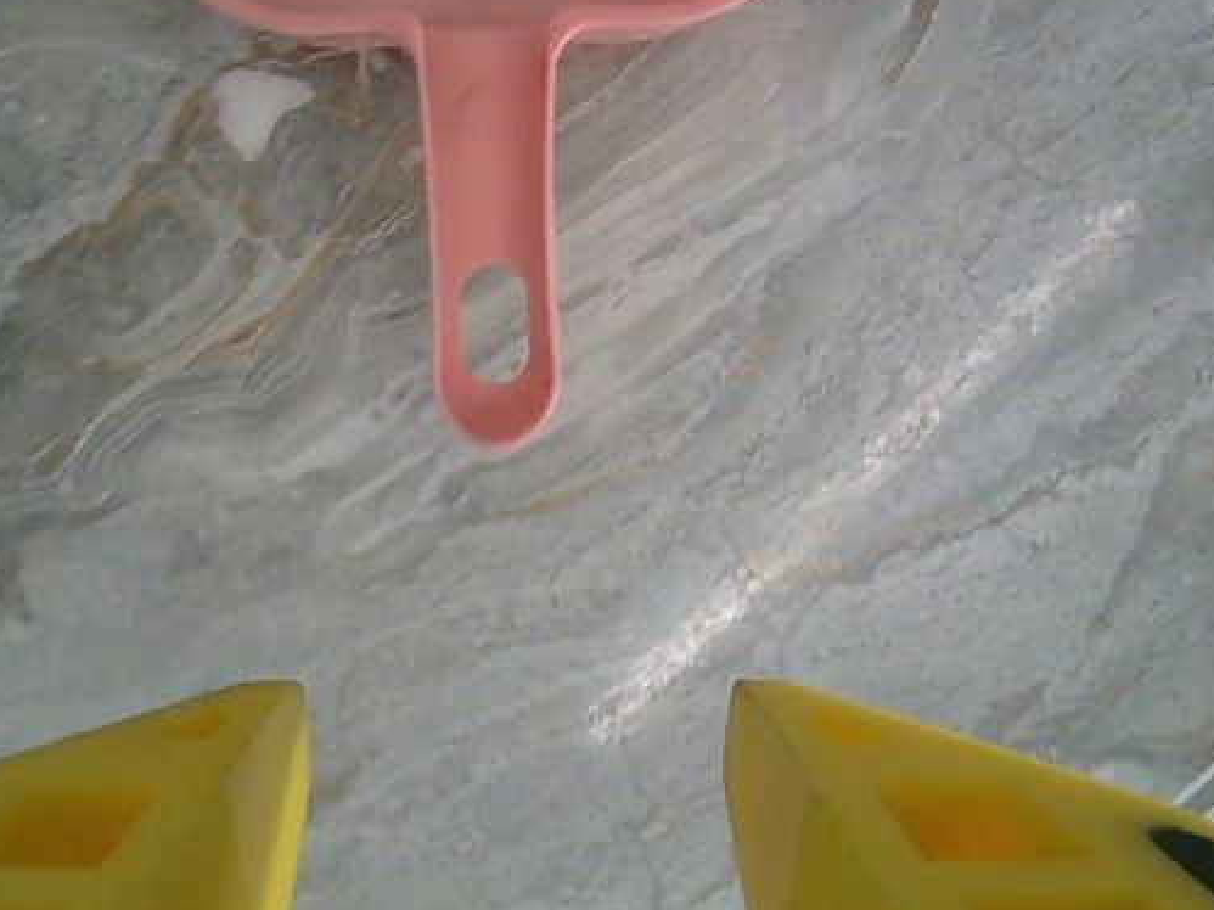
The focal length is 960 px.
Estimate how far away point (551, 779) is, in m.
0.243
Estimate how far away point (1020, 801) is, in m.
0.065
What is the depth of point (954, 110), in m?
0.218
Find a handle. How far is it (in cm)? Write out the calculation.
Pixel: (487, 108)
Edges: (484, 28), (491, 447)
Size in the image = √((491 - 484)² + (447 - 28)²) = 419 px
Actual size ≈ 8.3 cm
Distance from the camera = focal length × actual size / size in the image = 960 × 8.3 / 419 = 19.0 cm
